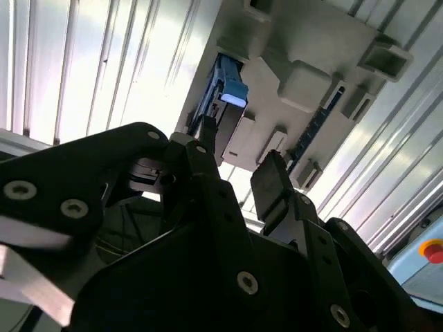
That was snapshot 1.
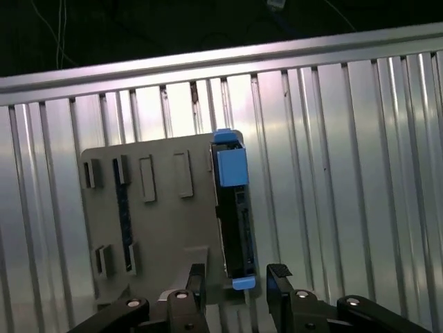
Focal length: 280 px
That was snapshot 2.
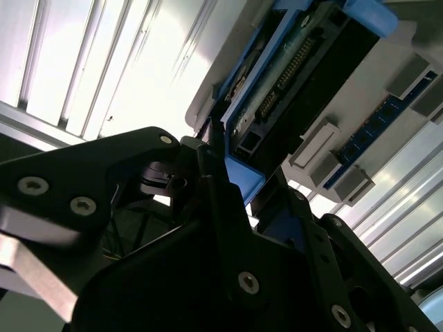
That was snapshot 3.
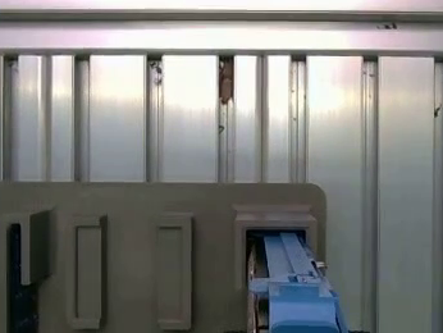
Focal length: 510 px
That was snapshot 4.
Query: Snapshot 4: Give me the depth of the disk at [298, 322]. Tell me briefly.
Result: 5.0 inches or so.
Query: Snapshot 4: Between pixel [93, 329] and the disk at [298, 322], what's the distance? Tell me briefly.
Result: Around 7.2 inches, point to point.
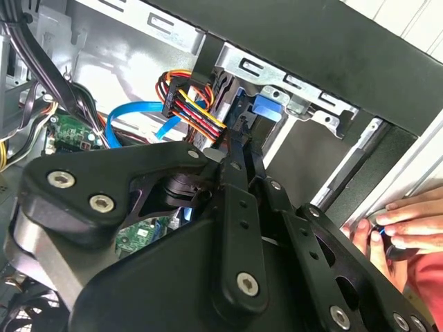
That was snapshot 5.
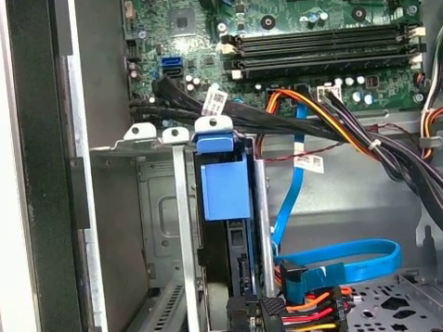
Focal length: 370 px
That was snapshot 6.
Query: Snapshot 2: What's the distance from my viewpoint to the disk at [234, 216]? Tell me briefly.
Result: Estimated at 8.0 inches.
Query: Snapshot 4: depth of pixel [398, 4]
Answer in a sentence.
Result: I'd estimate 10.7 inches.
